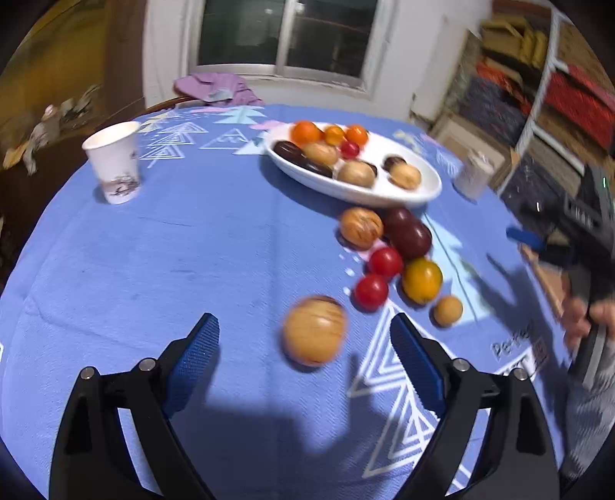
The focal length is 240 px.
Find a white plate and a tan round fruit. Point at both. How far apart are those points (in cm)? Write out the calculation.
White plate: pixel (385, 195), depth ≈ 21.6 cm
Tan round fruit: pixel (314, 325), depth ≈ 12.2 cm
Offset across the image ≈ 12.0 cm
Depth offset = 21.6 - 12.2 = 9.4 cm
Distance = √(offset across the image² + depth offset²) = √(12.0² + 9.4²) = 15.2 cm
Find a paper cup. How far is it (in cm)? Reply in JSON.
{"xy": [116, 177], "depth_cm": 19.1}
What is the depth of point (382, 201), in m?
0.227
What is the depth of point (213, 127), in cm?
38.5
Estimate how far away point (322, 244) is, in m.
0.222
